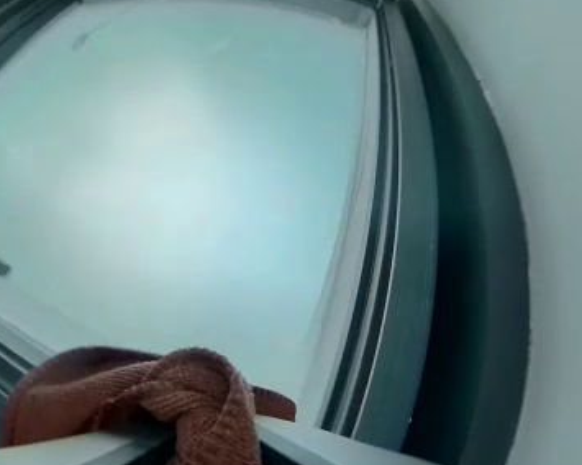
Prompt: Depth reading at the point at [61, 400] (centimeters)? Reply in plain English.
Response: The point at [61, 400] lies at roughly 4.0 cm from the camera.

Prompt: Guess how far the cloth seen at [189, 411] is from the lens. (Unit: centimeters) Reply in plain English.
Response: The cloth seen at [189, 411] has a depth from the camera of 4.6 cm.

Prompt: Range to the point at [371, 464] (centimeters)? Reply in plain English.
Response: The camera is separated from the point at [371, 464] by 4.4 cm.

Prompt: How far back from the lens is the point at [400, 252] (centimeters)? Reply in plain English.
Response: Along the camera's viewing axis, the point at [400, 252] is 14.7 cm out.

